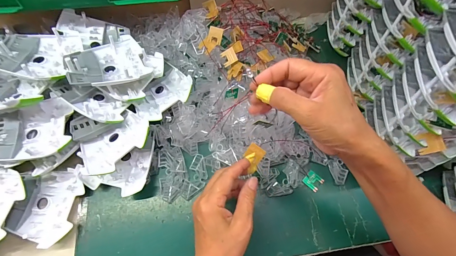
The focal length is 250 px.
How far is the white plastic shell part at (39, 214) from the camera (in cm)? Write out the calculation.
Endpoints: (70, 171), (29, 240)
Physical span: about 11.2 cm
Apparent span = sqrt((70 - 29)^2 + (240 - 171)^2) = 80 px
Depth = focal length * physical span / apparent span = 250 * 11.2 / 80 = 35.0 cm
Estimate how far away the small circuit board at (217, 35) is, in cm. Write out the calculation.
Endpoints: (220, 28), (216, 44)
Physical span: about 2.8 cm
Apparent span = sqrt((220 - 216)^2 + (44 - 28)^2) = 16 px
Depth = focal length * physical span / apparent span = 250 * 2.8 / 16 = 43.8 cm
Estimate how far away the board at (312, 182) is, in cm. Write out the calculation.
Endpoints: (303, 178), (318, 190)
Physical span: about 2.9 cm
Apparent span = sqrt((318 - 303)^2 + (190 - 178)^2) = 19 px
Depth = focal length * physical span / apparent span = 250 * 2.9 / 19 = 38.2 cm
